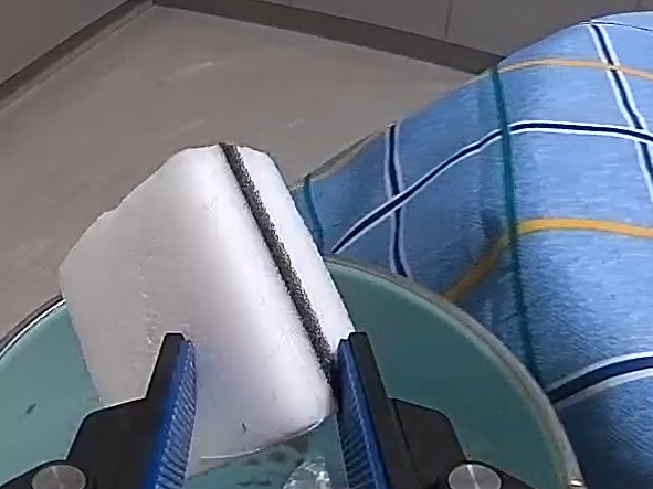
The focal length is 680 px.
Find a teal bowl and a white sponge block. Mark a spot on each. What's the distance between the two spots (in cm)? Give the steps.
Teal bowl: at (18, 415), depth ≈ 25.2 cm
White sponge block: at (178, 261), depth ≈ 12.7 cm
Gap in the image plane ≈ 11.4 cm
Depth gap = 25.2 − 12.7 = 12.5 cm
Straight-line distance = √(gap in the image plane² + depth gap²) = √(11.4² + 12.5²) = 16.9 cm
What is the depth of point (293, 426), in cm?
11.2
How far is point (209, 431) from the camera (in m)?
0.121
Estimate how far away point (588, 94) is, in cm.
36.7
